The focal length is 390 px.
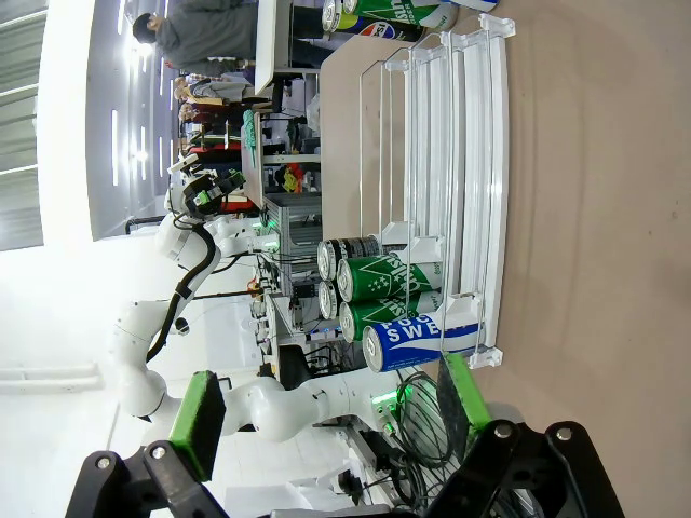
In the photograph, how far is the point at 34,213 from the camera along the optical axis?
320.1 cm

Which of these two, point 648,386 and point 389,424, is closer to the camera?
point 648,386

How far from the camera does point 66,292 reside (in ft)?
11.618

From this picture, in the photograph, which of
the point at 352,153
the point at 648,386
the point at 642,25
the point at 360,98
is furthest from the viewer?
the point at 352,153

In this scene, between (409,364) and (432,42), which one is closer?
(409,364)

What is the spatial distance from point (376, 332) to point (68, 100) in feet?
14.075

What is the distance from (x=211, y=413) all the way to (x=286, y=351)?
10.726 ft

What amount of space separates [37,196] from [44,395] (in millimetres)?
2331

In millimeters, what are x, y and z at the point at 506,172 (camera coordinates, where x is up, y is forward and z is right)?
(100, 376, 166)

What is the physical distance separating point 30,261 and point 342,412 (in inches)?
163.91

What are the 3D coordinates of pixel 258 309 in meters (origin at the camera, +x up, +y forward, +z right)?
(-0.299, 2.904, -0.660)

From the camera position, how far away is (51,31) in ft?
8.702

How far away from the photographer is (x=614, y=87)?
236 mm

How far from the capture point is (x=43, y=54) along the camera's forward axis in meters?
2.698

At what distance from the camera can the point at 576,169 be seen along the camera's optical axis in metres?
0.293

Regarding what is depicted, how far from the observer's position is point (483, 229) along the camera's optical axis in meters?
0.419

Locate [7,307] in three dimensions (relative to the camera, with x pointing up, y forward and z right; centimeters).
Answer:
(-42.6, 323.2, -384.0)

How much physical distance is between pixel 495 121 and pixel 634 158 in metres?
0.168

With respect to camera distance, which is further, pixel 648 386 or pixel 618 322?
pixel 618 322

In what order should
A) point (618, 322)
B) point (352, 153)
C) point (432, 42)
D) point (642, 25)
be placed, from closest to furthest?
point (642, 25) < point (618, 322) < point (432, 42) < point (352, 153)

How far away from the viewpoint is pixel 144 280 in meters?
3.890

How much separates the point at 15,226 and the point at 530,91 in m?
4.682

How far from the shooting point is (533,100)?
1.064ft
